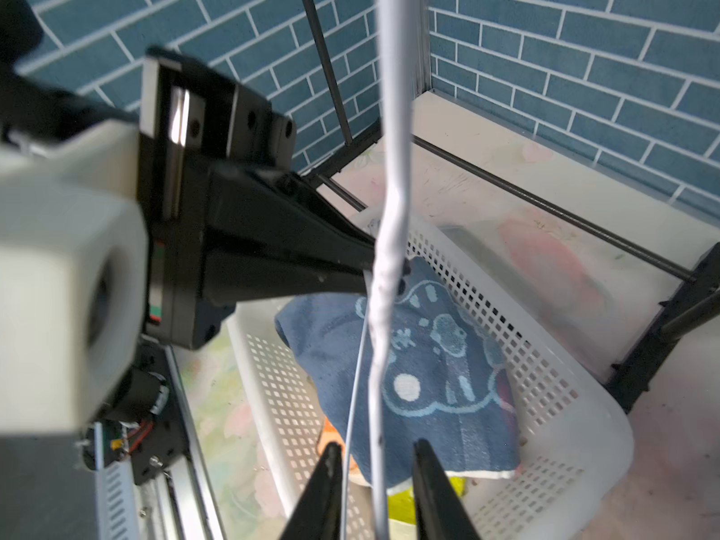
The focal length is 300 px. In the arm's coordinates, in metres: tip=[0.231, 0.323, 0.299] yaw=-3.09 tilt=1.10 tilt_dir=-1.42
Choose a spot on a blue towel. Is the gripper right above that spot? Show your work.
Blue towel: at (472, 421)
Going straight down, the gripper lands at: (423, 497)
Offset right in the picture ~ 0.056 m
Offset up in the picture ~ 0.052 m
Picture right, in the arm's axes = (cos(yaw), sin(yaw)) = (cos(-3.09), sin(-3.09)) = (-0.999, -0.052)
Picture up, in the arm's axes = (-sin(yaw), cos(yaw)) = (0.052, -0.999)
Move = offset right * picture right + offset up * picture up = 0.056 * (-0.999, -0.052) + 0.052 * (0.052, -0.999) = (-0.053, -0.055) m
Goal = tip + move = (0.231, 0.323) + (-0.053, -0.055) = (0.178, 0.268) m
Distance to move = sqrt((-0.053)**2 + (-0.055)**2) = 0.076 m
Lined up (within 0.02 m)? 0.076 >= 0.02, so no
